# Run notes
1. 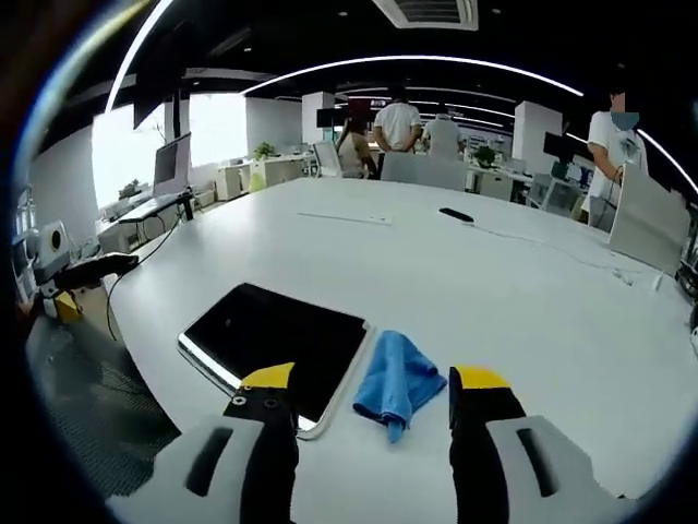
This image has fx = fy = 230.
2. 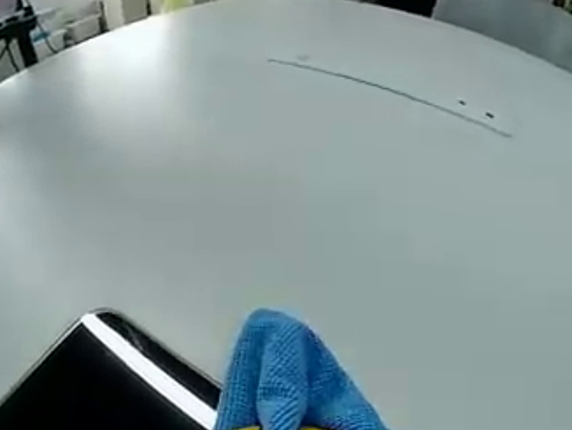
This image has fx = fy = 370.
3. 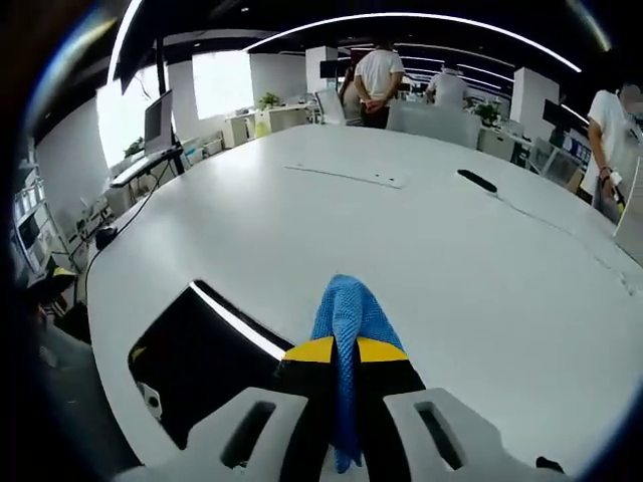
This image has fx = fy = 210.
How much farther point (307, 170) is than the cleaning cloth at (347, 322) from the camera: 36 cm.
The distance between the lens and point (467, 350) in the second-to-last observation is 15 cm.
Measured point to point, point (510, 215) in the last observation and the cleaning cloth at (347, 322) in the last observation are 41 cm apart.
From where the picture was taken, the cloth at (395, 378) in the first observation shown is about 18 cm away.
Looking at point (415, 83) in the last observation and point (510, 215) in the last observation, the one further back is point (415, 83) in the last observation.
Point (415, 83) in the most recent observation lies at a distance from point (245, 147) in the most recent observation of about 623 cm.
